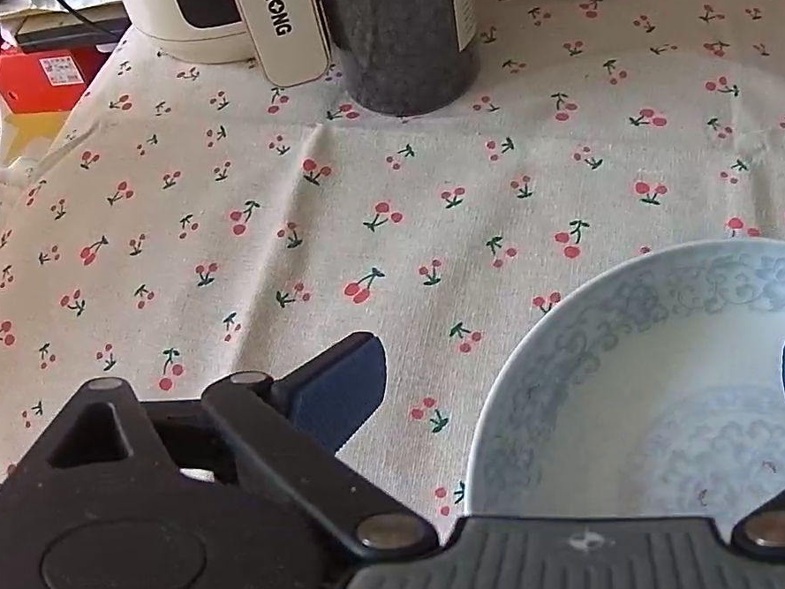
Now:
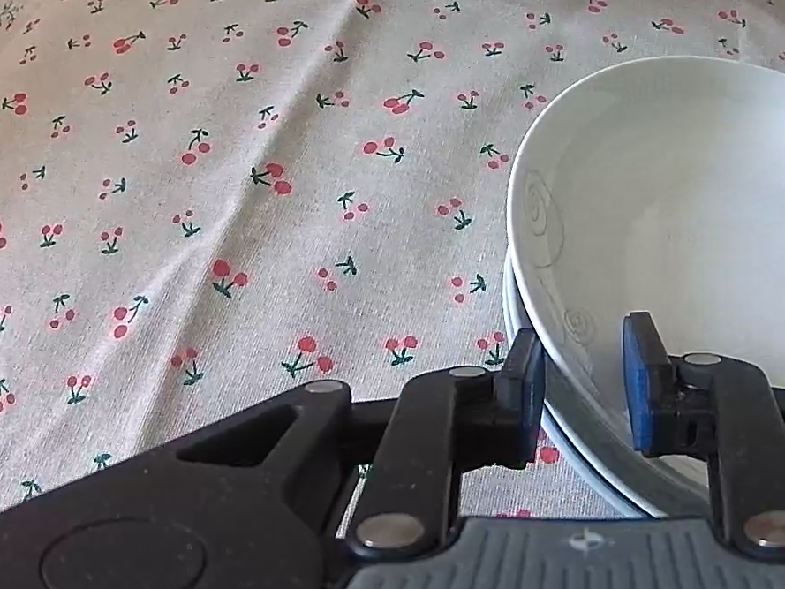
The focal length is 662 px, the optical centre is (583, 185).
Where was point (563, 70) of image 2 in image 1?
[533, 207]
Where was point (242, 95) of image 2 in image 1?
[205, 302]
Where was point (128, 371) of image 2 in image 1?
out of view
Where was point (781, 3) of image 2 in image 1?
[777, 50]
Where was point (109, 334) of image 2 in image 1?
hidden
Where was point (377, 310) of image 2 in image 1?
hidden
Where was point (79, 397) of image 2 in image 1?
out of view
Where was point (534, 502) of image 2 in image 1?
out of view
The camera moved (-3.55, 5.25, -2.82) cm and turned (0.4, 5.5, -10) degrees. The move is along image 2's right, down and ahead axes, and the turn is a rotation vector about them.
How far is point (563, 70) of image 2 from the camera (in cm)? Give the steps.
Match in image 1: (533, 207)
Lens distortion: small
Without the rotation = (533, 207) rotated by (-0.4, -5.5, 10) degrees = (465, 197)
Shift in y = 197 − 70 = 127 px
Pixels from centre = 197 − 185 = 12 px
Depth = (focal length × move down − pixels from centre × move ahead) ÷ shift = (662 × 5.25 − 12 × (-2.82)) ÷ 127 = (3475.5 − (-33.84)) ÷ 127 = 3509.34 ÷ 127 = 27.6 cm
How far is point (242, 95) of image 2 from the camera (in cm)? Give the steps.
Match in image 1: (205, 302)
Lens distortion: too large to triangulate
Estimated depth ≈ 22.7 cm
